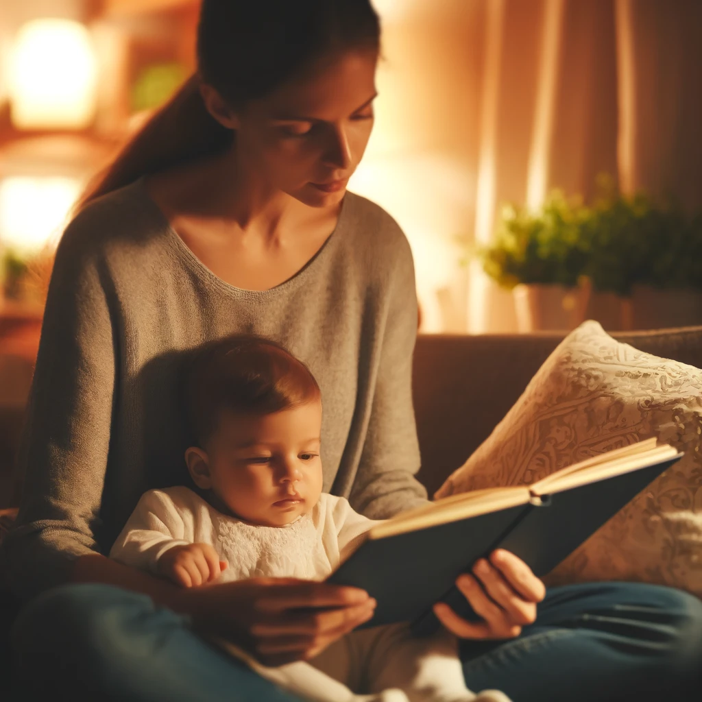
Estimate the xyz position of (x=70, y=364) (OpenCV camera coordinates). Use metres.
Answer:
(-0.36, 0.02, 1.15)

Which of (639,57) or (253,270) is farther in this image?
(639,57)

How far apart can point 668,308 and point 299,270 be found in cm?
131

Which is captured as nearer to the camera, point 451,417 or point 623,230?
point 451,417

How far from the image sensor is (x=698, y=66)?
268 centimetres

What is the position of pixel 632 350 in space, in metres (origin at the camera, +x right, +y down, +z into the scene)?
(0.44, 0.00, 1.40)

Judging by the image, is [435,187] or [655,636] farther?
[435,187]

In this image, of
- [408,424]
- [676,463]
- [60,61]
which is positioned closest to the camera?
[676,463]

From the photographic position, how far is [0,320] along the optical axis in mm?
3490

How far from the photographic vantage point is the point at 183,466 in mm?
1274

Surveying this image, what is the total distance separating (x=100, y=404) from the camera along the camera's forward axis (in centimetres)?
116

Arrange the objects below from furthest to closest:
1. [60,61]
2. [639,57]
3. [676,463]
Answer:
[60,61] > [639,57] > [676,463]

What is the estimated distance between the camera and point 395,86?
11.0ft

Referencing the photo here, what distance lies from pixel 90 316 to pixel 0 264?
3.49 m

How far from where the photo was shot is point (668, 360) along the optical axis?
1.36m

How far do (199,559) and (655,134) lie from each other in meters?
2.20

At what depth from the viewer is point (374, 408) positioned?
143cm

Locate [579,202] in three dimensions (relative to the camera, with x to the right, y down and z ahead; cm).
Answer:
(71, -46, 278)

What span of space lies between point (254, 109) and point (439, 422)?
28.8 inches

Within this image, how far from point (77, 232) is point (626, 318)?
169 centimetres

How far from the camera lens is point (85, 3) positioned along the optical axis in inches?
197

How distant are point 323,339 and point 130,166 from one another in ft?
1.30

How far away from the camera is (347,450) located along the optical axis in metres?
1.43
